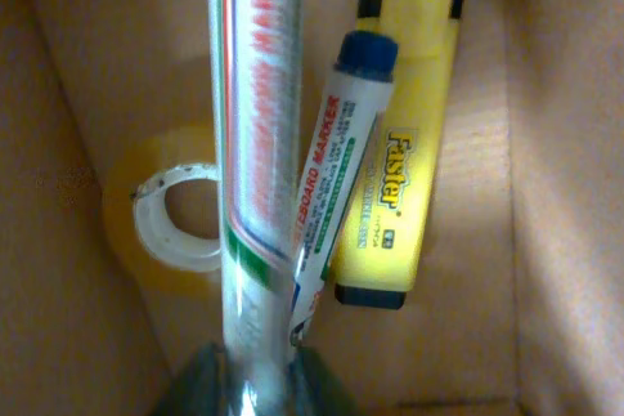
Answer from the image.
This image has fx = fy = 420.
Moving forward 10 cm along where it's aimed, does the hand stay short of the yellow tape roll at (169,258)? no
For the yellow tape roll, give the up-or-down offset from the gripper's boresight in the wrist image. Report lengths in centimetres. 0.2 up
Operator question: is the yellow tape roll on the right of the gripper? no
